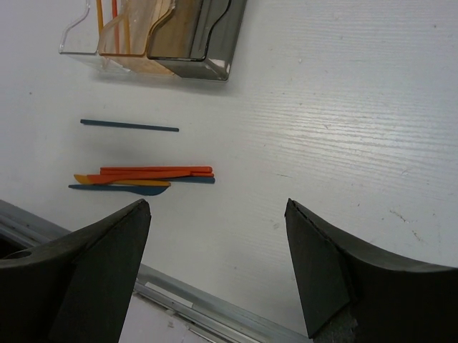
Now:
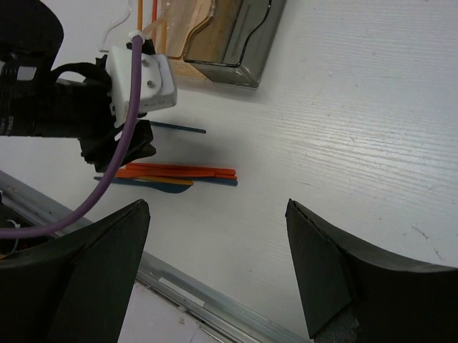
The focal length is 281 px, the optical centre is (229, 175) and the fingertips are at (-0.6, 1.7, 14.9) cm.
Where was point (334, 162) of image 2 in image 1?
[309, 152]
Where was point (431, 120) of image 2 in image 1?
[402, 101]
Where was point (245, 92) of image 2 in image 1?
[214, 86]
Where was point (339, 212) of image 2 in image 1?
[318, 202]
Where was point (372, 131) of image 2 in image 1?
[345, 117]
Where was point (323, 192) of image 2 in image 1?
[301, 183]
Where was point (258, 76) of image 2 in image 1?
[227, 68]
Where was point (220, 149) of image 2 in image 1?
[194, 147]
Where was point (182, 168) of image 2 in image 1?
[158, 170]
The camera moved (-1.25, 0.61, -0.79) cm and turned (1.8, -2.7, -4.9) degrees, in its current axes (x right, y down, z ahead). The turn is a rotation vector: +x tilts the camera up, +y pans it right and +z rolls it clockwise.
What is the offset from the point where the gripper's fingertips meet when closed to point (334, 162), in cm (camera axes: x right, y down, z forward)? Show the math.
Same point in image 1: (309, 152)
Lens distortion: small
With the camera's turn undone = (309, 152) rotated by (-1.8, 2.7, 4.9) degrees = (325, 168)
Parallax in x = 325 - 334 = -9 px, too small to triangulate
Estimated depth ≈ 30.1 cm
Right of the camera = (x - centre x) × depth / focal length = (334 - 229) × 30.1 / 281 = 11.2 cm
Down from the camera = (y - centre y) × depth / focal length = (162 - 175) × 30.1 / 281 = -1.4 cm
From the fingertips = (right, down, depth) - fingertips = (11.2, -1.4, 30.1) - (-0.6, 1.7, 14.9) = (11.8, -3.1, 15.2) cm
Between the fingers? no
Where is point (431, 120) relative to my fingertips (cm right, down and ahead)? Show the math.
Same point in image 1: (402, 101)
Lens distortion: small
With the camera's turn undone = (402, 101) rotated by (-1.8, 2.7, 4.9) degrees = (425, 124)
Parallax in x = 425 - 431 = -6 px, too small to triangulate
Estimated depth ≈ 26.6 cm
Right of the camera ≈ 19.4 cm
Down from the camera ≈ -5.3 cm
From the fingertips = (right, down, depth) - fingertips = (19.4, -5.3, 26.6) - (-0.6, 1.7, 14.9) = (20.0, -7.0, 11.7) cm
Between the fingers? no
